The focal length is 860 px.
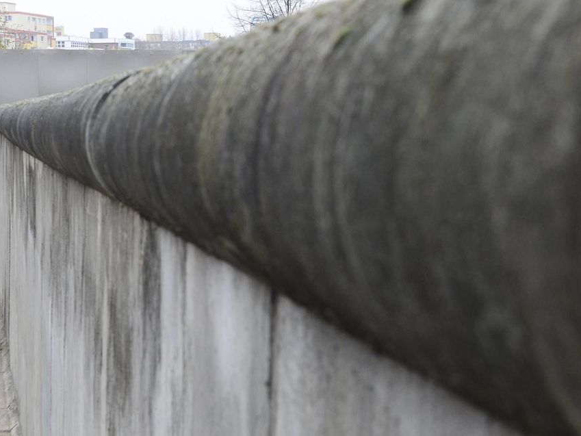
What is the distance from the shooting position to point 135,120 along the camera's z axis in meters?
1.34

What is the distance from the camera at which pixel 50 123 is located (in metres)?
2.57

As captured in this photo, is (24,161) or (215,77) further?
(24,161)

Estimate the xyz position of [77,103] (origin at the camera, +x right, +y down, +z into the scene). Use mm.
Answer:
(-509, -273, 2045)

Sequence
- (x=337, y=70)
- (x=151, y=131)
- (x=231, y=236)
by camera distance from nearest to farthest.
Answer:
(x=337, y=70)
(x=231, y=236)
(x=151, y=131)

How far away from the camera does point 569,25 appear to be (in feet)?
1.21

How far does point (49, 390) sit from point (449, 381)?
130 inches

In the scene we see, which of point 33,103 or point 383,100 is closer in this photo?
point 383,100

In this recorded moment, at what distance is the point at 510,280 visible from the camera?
41cm

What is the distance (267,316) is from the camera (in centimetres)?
105

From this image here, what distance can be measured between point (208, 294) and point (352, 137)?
2.55 feet

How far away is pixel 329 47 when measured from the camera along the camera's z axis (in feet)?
2.10

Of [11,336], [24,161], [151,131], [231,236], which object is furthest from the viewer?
[11,336]

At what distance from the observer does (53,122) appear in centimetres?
248

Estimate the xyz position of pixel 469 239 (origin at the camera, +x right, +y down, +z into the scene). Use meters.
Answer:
(0.09, 0.01, 0.43)

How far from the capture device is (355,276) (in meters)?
0.60

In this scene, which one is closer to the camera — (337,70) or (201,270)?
(337,70)

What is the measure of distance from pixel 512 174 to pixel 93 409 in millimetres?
2071

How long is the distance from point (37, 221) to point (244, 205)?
11.9 feet

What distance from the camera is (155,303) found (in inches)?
62.2

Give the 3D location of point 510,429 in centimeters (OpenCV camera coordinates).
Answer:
(15, 14, 58)

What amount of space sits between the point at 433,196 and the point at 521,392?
0.39 ft

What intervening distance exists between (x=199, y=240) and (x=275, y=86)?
0.46m
